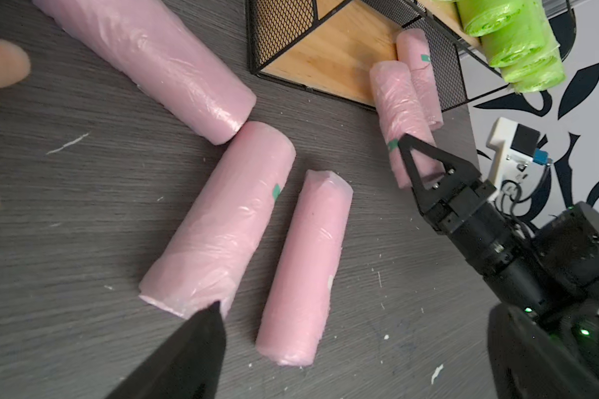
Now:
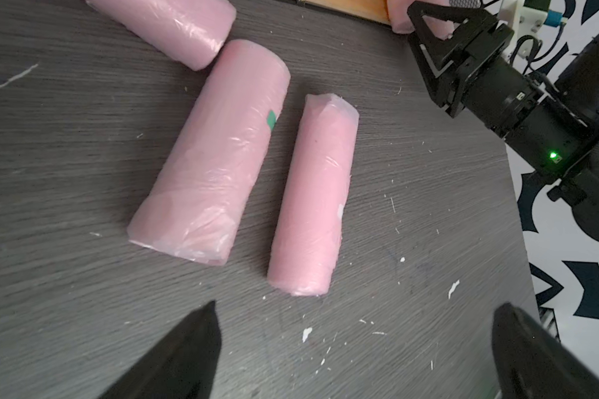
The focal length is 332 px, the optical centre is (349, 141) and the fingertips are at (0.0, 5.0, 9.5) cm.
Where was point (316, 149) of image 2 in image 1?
[312, 221]
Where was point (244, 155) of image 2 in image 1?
[250, 223]
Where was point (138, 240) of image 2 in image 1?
[148, 296]
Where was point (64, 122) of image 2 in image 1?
[100, 184]
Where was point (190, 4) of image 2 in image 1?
[221, 92]
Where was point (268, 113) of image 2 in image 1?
[274, 186]
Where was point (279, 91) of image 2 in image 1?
[285, 167]
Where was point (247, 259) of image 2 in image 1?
[238, 323]
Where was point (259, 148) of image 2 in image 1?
[263, 217]
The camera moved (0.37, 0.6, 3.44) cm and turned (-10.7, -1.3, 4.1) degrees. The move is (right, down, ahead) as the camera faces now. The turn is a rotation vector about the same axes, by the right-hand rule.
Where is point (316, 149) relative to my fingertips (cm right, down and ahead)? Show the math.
Match in image 1: (312, 221)
Lens distortion: small, but non-square pixels can throw off triangulation
Depth ≈ 25.5 cm
Right of the camera = (x − centre x) × depth ÷ focal length = (316 − 349) × 25.5 ÷ 332 = -2.5 cm
Down from the camera = (y − centre y) × depth ÷ focal length = (149 − 141) × 25.5 ÷ 332 = 0.6 cm
Offset = (right, down, depth) − fingertips = (-2.5, 0.6, 25.5) − (0.0, 5.0, 9.5) = (-2.5, -4.4, 16.0) cm
Is that point where the fingertips would close? no
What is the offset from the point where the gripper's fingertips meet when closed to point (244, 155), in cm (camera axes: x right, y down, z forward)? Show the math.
Match in image 1: (250, 223)
Lens distortion: small
Corrected for the turn = (250, 223) rotated by (10.7, 1.3, -4.1) degrees = (265, 165)
Shift in x = 265 − 244 = 21 px
Pixels from centre = 265 − 349 = -84 px
Depth = (focal length × move right − pixels from centre × move ahead) ÷ shift = (332 × 0.37 − (-84) × 3.44) ÷ 21 = (122.84 − (-288.96)) ÷ 21 = 411.8 ÷ 21 = 19.6 cm
Right of the camera = (x − centre x) × depth ÷ focal length = (244 − 349) × 19.6 ÷ 332 = -6.2 cm
Down from the camera = (y − centre y) × depth ÷ focal length = (155 − 141) × 19.6 ÷ 332 = 0.8 cm
Offset = (right, down, depth) − fingertips = (-6.2, 0.8, 19.6) − (0.0, 5.0, 9.5) = (-6.2, -4.2, 10.1) cm
Is that point where the fingertips would close? no
